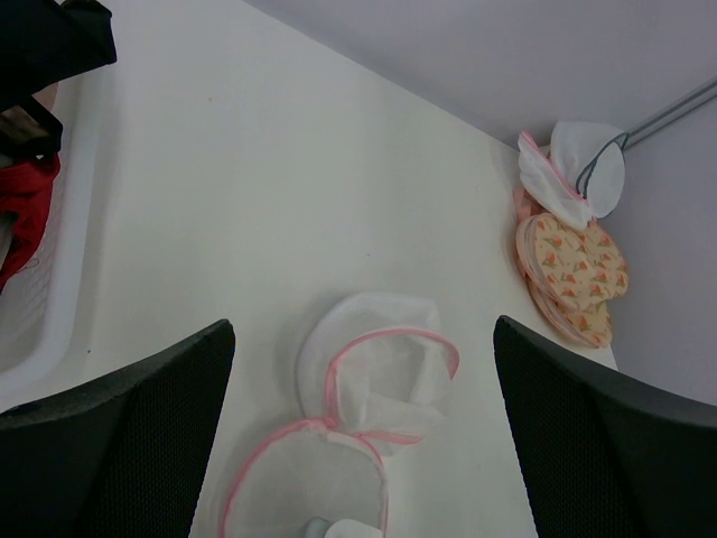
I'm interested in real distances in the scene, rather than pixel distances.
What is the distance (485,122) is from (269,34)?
1.492 ft

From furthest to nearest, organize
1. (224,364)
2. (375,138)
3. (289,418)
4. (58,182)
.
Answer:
(375,138) > (289,418) > (58,182) > (224,364)

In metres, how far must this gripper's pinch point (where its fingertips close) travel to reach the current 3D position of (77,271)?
0.212

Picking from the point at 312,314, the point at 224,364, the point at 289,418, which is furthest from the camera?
the point at 312,314

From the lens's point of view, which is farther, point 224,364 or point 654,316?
point 654,316

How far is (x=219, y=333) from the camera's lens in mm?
133

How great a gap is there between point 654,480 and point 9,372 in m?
0.289

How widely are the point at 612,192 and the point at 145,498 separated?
0.983 metres

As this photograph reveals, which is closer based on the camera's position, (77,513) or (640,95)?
(77,513)

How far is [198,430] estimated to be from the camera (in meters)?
0.118

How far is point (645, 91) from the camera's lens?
2.662 ft

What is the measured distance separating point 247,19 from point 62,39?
0.435 metres

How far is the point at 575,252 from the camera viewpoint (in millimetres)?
781

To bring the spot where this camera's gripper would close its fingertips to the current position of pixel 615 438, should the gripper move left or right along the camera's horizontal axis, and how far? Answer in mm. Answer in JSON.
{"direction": "right", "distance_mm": 45}

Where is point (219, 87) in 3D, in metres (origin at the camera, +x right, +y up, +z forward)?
(-0.175, 0.220, 0.525)

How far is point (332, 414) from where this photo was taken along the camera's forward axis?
0.426 m

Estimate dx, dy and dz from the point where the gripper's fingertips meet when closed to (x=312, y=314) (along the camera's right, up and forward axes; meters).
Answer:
(-0.055, -0.028, 0.323)

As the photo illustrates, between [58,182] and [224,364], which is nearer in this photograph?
[224,364]

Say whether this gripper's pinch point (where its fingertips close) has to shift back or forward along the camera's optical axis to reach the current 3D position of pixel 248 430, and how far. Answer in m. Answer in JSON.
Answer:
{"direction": "forward", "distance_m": 0.236}

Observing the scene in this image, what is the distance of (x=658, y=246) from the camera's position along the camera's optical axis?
84.9 centimetres

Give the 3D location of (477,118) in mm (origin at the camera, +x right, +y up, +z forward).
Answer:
(222, 301, 860)

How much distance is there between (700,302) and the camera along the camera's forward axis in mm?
773

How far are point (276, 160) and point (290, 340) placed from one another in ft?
0.729

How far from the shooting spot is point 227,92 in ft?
1.738

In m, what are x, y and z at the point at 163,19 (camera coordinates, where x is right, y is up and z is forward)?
(-0.240, 0.299, 0.517)

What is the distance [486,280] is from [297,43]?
0.458 m

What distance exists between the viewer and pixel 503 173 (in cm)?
85.4
